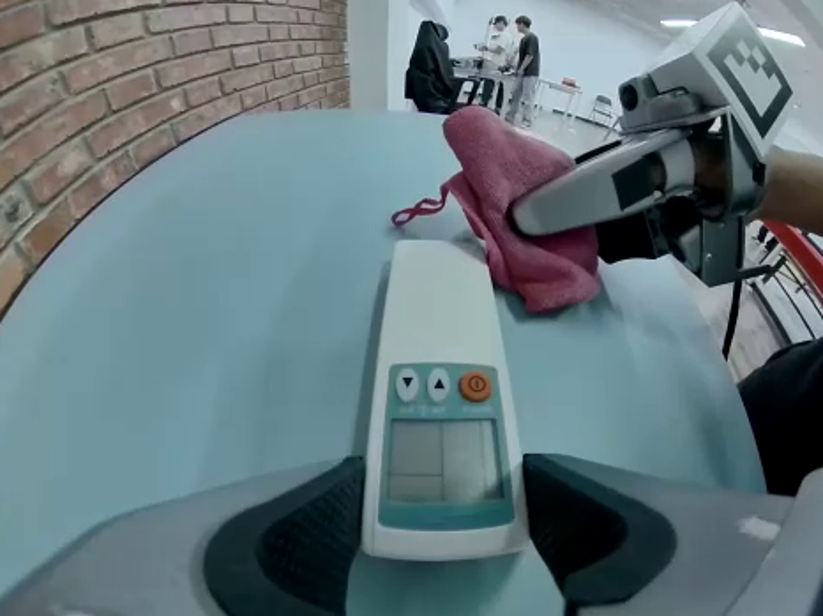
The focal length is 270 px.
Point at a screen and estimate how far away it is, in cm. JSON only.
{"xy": [440, 477], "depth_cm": 8.4}
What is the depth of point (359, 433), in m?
0.106
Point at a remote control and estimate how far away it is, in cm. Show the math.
Pixel: (440, 359)
Opposite edges: (370, 401), (513, 399)
Span in pixels = sqrt((513 - 370)^2 + (401 - 399)^2) = 143 px
Actual span ≈ 5.6 cm
Depth = focal length * actual span / span in pixels = 270 * 5.6 / 143 = 10.6 cm
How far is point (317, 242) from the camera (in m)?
0.175
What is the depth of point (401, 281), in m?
0.131
